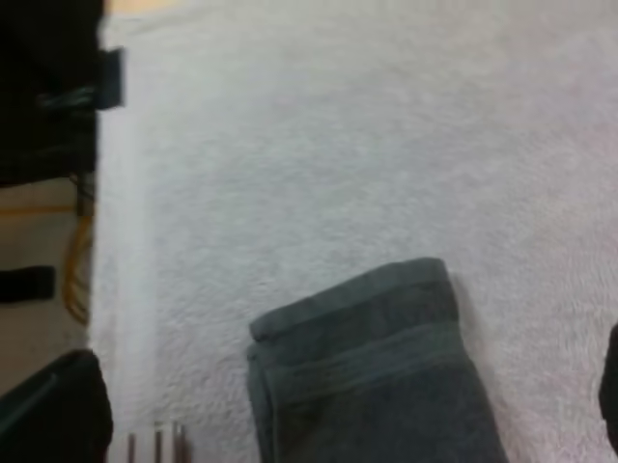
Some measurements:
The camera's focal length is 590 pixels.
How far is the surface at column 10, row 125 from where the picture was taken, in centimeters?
129.8 cm

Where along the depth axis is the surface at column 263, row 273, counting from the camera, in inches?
17.3 in

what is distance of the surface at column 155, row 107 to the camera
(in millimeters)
530 mm

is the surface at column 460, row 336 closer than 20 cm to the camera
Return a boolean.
false

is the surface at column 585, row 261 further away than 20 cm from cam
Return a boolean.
true

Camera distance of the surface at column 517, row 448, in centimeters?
35.3 cm

